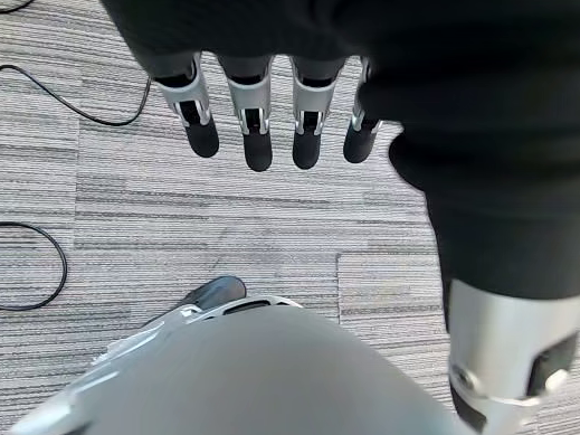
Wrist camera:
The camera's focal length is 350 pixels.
3D dist pixel (96, 419) to pixel (387, 261): 518 mm
farther from viewpoint pixel (96, 419) vs pixel (256, 226): Pixel (256, 226)
pixel (559, 327) camera range: 72 mm
